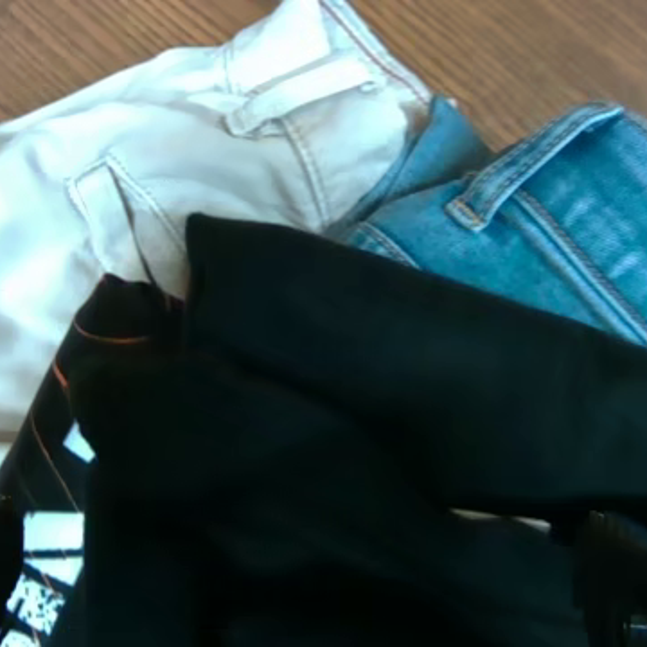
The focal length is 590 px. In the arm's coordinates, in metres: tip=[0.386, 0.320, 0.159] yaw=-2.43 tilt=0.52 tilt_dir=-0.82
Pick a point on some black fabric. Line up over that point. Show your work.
Black fabric: at (358, 398)
Going straight down, the gripper lands at: (300, 489)
Gap right in the image ~ 0.013 m
Gap up in the image ~ 0.019 m
Image right, in the arm's axes = (cos(yaw), sin(yaw)) = (cos(-2.43), sin(-2.43)) = (-0.757, -0.653)
Image up, in the arm's axes = (-sin(yaw), cos(yaw)) = (0.653, -0.757)
Move = gap right * image right + gap up * image up = 0.013 * (-0.757, -0.653) + 0.019 * (0.653, -0.757) = (0.003, -0.023) m
Target = tip + move = (0.386, 0.320) + (0.003, -0.023) = (0.389, 0.297) m
Length of the move = sqrt(0.003**2 + (-0.023)**2) = 0.023 m
Lined up to begin with (within 0.02 m)? 0.023 >= 0.02, so no
